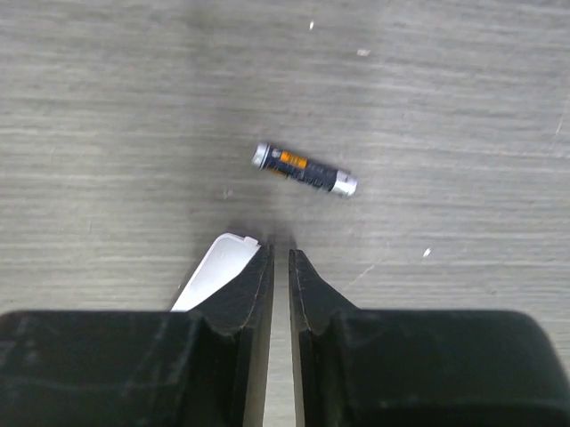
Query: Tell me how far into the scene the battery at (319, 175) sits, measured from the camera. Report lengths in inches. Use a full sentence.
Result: The battery at (319, 175) sits 5.3 in from the camera.
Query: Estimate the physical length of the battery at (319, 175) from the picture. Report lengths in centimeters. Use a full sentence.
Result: End to end, the battery at (319, 175) spans about 4.1 cm.
